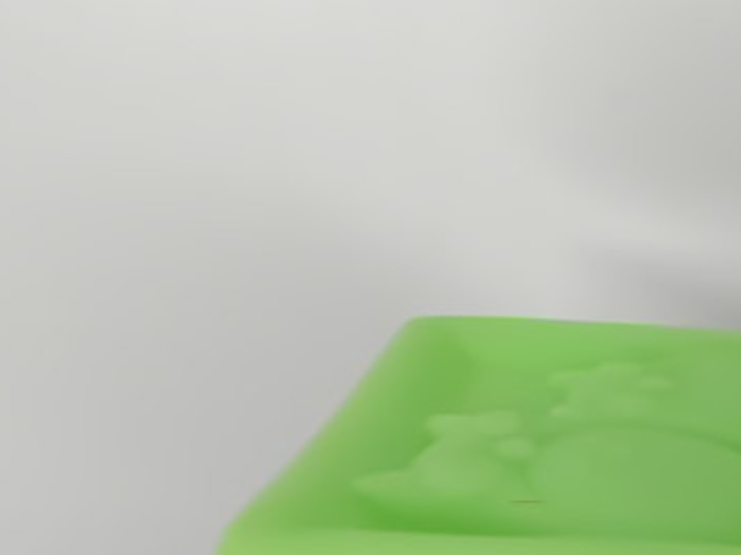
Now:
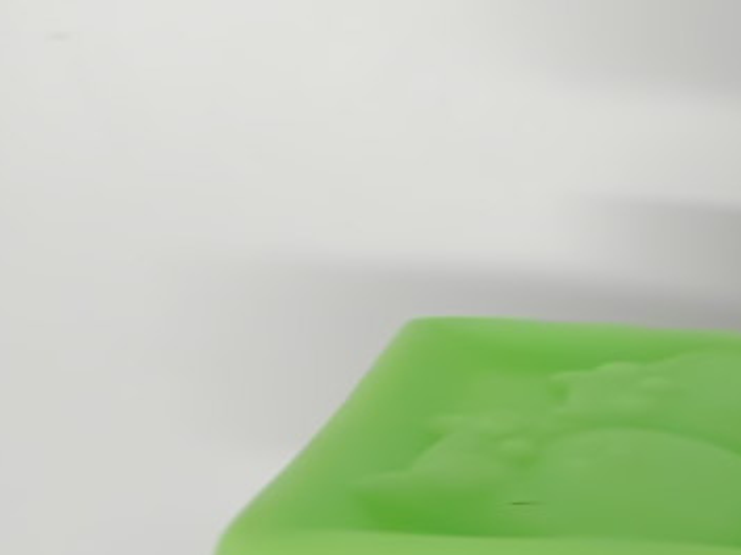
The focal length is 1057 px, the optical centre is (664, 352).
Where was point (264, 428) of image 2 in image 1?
out of view
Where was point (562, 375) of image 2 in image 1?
moved
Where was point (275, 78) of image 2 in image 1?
out of view
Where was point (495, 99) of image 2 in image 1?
out of view
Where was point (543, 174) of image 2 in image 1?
out of view
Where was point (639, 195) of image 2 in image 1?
out of view
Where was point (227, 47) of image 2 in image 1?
out of view
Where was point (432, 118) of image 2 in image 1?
out of view
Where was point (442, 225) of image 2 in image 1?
out of view
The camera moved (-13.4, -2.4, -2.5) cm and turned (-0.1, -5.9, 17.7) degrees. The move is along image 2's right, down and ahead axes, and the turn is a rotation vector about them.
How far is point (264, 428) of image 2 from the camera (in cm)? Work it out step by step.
Match in image 1: out of view, so can't triangulate
Depth by eye ~ 20.9 cm
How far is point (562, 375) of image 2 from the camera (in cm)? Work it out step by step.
Match in image 1: it moved, so can't triangulate
Depth by eye ~ 9.7 cm
